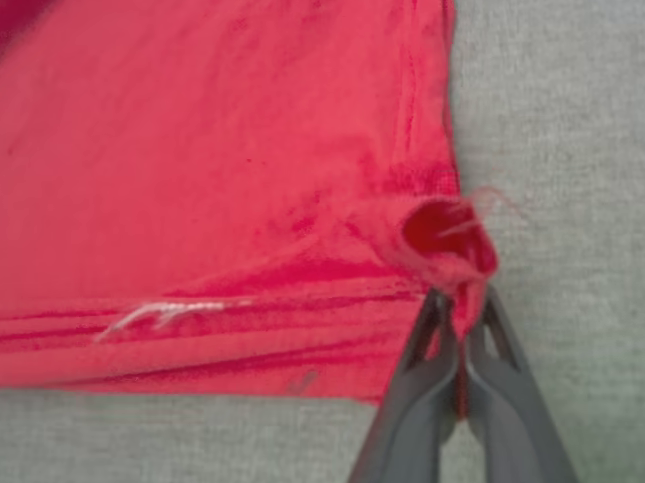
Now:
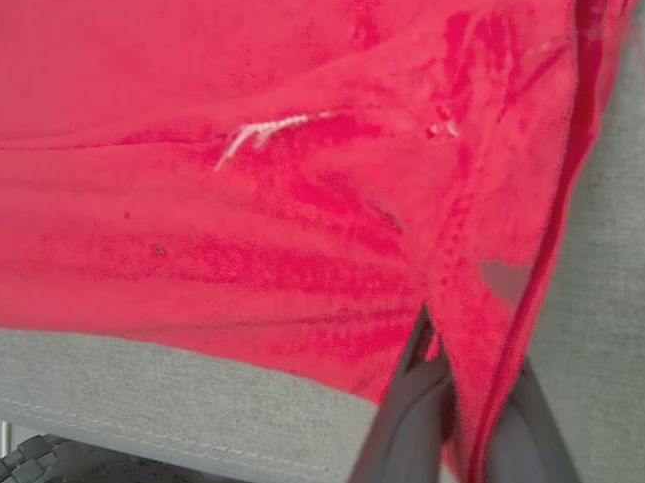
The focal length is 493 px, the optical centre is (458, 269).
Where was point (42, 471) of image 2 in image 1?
out of view
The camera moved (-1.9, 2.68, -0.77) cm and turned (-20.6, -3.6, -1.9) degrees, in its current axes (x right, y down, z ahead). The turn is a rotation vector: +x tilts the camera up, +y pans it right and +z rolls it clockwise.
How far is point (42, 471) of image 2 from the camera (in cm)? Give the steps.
Same point in image 1: out of view, so can't triangulate
Depth ≈ 43.7 cm
